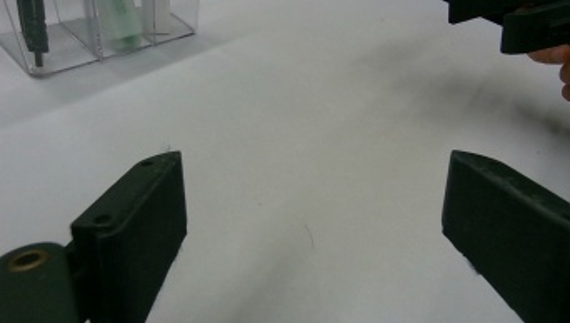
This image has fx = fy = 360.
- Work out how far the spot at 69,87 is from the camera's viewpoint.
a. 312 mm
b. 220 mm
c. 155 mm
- b.
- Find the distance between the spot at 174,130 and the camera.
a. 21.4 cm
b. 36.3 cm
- a.
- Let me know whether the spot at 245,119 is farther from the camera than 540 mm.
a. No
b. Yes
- a.
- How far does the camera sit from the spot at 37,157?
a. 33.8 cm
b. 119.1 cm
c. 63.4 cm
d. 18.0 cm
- d.
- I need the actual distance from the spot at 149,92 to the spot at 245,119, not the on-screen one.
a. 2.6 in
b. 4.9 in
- a.
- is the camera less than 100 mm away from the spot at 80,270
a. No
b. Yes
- b.
